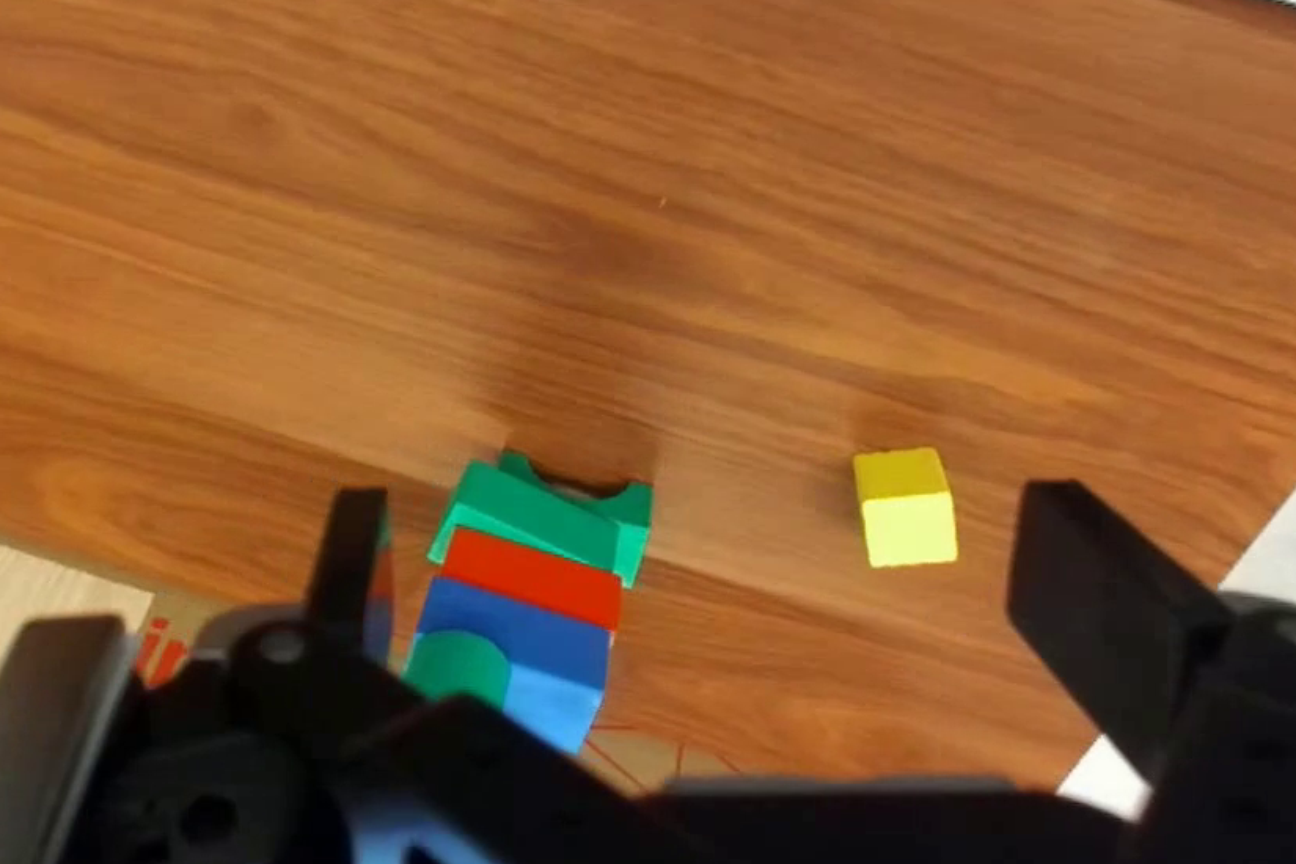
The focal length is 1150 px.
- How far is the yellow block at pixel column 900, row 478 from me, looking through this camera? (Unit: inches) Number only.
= 16.0
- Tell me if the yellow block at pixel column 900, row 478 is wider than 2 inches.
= no
